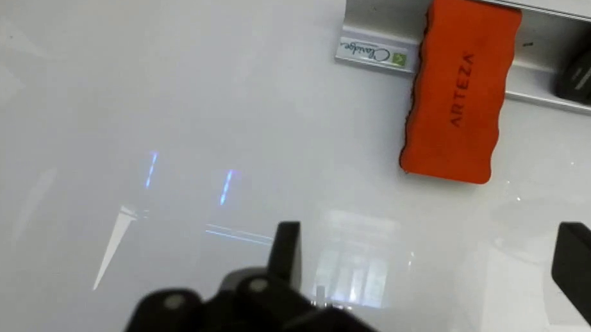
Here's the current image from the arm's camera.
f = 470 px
Guess the length of the red-orange eraser @ (466,50). (in centimetres) No need to be exact. Tell me briefly.
=> Somewhere around 11 centimetres.
How broad is the red-orange eraser @ (466,50)? (in centimetres) No need to be exact. Tell me briefly.
=> Just about 5 centimetres.
Say the depth of the red-orange eraser @ (466,50). (in centimetres) No need to be exact. Tell me briefly.
=> The red-orange eraser @ (466,50) sits about 29 centimetres away.
